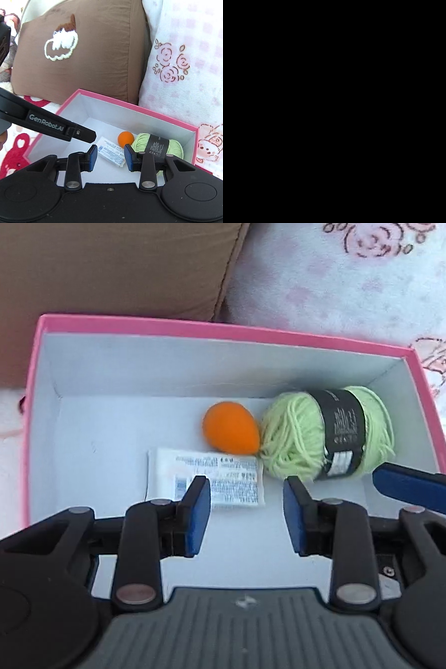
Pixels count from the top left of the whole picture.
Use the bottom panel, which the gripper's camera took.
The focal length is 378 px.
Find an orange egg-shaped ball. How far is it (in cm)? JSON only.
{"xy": [231, 428], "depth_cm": 29.2}
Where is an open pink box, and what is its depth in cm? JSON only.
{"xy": [220, 327], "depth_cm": 23.7}
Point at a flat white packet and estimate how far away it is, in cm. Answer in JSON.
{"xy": [230, 483], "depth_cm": 28.7}
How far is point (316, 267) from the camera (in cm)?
24.7
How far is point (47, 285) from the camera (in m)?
0.190
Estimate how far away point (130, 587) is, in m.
0.062
